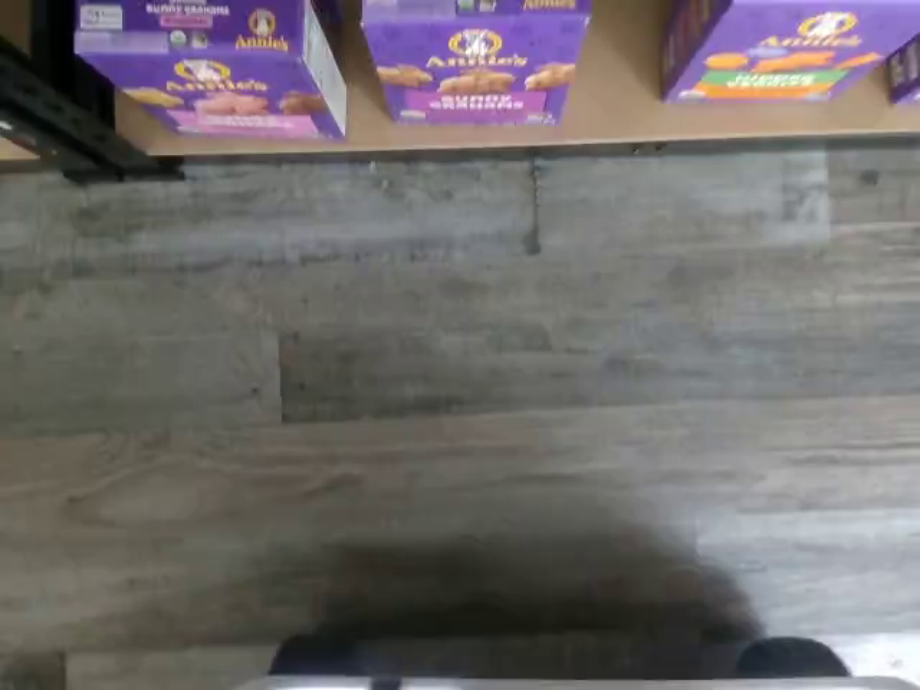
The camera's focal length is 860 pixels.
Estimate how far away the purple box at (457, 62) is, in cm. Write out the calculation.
Actual span ~ 13.6 cm
Edge pixels: (375, 62), (577, 62)
Span in pixels = 577 - 375 = 202 px
Distance = focal length * actual span / span in pixels = 860 * 13.6 / 202 = 57.9 cm
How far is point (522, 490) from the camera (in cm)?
77.6
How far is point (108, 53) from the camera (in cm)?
52.8
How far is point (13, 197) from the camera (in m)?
0.797
